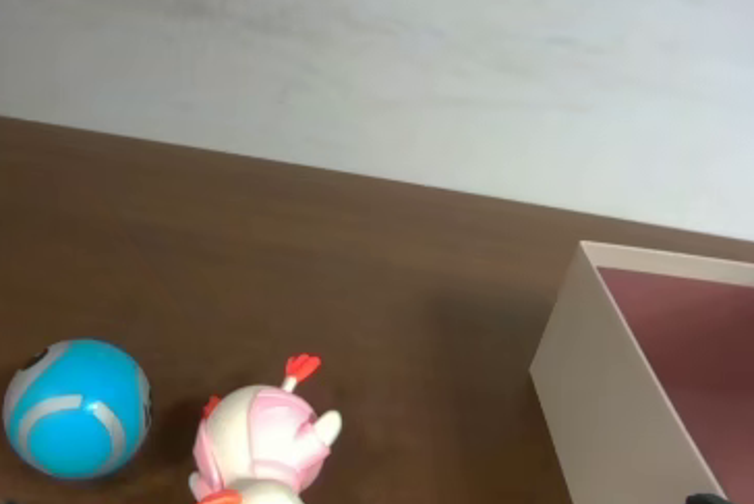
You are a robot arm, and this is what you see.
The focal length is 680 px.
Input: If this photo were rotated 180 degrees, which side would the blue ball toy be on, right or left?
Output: right
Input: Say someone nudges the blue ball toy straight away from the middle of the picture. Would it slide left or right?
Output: left
